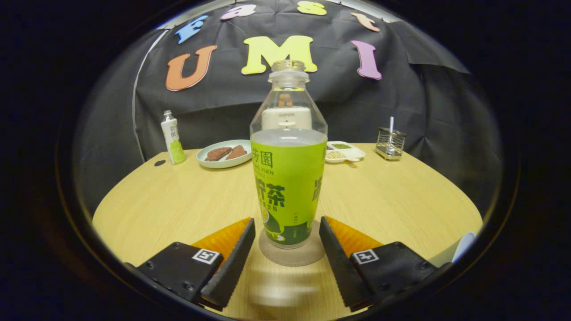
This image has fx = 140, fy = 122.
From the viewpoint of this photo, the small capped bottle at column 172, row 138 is 339 mm away.
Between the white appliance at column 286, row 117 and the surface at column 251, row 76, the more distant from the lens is the surface at column 251, row 76.
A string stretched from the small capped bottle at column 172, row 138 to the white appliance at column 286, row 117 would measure 455 mm.
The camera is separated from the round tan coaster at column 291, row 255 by 137 mm.
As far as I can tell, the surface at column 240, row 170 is 348 mm from the camera.
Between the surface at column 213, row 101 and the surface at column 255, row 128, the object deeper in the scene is the surface at column 213, row 101.
